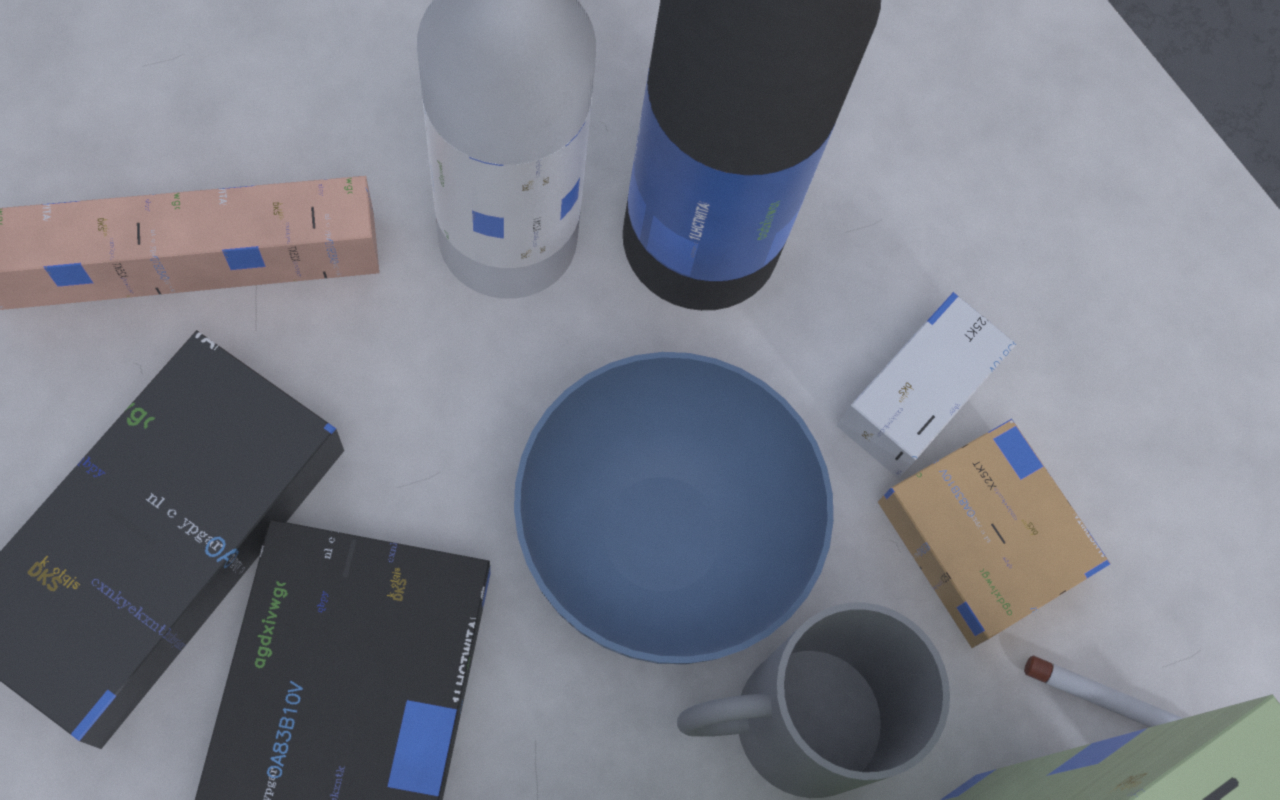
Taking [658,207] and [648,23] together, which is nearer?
[658,207]

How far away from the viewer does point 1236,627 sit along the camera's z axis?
29.48 inches

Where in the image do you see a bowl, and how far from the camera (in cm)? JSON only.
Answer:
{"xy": [673, 508], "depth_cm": 74.0}

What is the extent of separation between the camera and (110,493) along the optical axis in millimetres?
683

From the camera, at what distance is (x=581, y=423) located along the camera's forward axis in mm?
719

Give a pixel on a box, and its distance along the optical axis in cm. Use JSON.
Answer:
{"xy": [151, 536], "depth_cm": 67.8}

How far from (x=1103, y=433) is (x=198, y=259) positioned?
484 mm

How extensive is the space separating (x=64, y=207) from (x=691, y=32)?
0.349 m

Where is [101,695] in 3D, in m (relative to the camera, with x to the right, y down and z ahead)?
(-0.244, 0.134, 0.653)

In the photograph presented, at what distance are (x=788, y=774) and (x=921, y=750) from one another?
3.04 inches

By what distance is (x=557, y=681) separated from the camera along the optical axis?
0.710m

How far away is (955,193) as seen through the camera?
0.819 metres

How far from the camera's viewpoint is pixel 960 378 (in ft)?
2.436

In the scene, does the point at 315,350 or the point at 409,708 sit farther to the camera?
the point at 315,350

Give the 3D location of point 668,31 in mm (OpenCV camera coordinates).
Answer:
(11, -149, 581)

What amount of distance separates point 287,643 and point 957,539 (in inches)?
13.01

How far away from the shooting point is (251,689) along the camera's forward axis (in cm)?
66.7

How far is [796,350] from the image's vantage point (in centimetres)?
77.9

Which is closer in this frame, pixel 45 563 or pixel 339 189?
pixel 45 563
